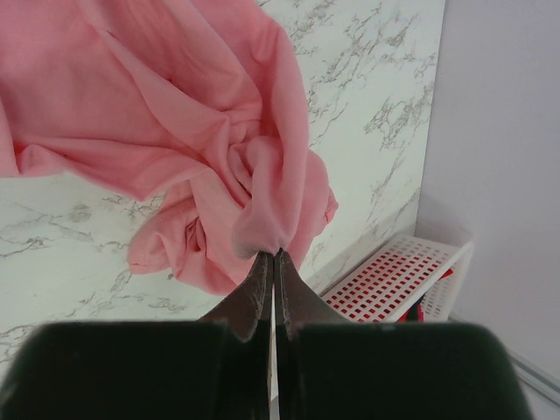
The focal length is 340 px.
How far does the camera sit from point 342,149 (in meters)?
0.371

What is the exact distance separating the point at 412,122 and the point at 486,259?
0.809 ft

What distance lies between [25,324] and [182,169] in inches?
5.92

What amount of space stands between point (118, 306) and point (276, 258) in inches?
7.79

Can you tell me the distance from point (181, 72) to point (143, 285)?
0.169 m

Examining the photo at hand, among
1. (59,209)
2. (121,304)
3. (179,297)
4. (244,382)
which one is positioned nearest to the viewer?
(244,382)

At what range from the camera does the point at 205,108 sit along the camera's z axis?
219mm

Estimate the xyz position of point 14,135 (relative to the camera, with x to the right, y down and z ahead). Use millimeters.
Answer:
(-139, -40, 178)

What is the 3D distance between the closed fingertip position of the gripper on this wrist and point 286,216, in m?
0.026

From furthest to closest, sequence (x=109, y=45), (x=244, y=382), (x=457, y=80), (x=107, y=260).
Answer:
(x=457, y=80), (x=107, y=260), (x=109, y=45), (x=244, y=382)

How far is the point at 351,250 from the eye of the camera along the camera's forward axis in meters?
0.483

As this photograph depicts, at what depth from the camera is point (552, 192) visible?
39.5 centimetres

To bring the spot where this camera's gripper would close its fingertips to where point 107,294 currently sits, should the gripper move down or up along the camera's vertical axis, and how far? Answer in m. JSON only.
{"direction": "down", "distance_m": 0.044}

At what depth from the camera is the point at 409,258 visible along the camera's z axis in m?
0.485

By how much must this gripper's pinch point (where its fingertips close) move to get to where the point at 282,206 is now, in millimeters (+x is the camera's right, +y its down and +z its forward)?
(4, -23, 20)

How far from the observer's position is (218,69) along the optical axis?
214 millimetres

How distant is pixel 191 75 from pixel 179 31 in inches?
1.05

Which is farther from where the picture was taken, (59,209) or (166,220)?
(166,220)

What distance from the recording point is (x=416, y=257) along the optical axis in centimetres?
48.4

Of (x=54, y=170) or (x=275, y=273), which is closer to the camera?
(x=275, y=273)

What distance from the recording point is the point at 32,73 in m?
0.175

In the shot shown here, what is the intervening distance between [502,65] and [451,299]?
1.242 ft

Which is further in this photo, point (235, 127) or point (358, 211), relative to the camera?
point (358, 211)

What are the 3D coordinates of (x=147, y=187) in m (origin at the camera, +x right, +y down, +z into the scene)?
(-0.085, -0.015, 0.221)

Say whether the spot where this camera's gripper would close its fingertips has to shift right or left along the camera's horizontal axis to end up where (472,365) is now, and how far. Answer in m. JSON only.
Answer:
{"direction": "right", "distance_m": 0.020}

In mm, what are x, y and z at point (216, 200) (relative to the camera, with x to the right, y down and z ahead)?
(-43, -7, 237)

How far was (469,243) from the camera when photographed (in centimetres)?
47.6
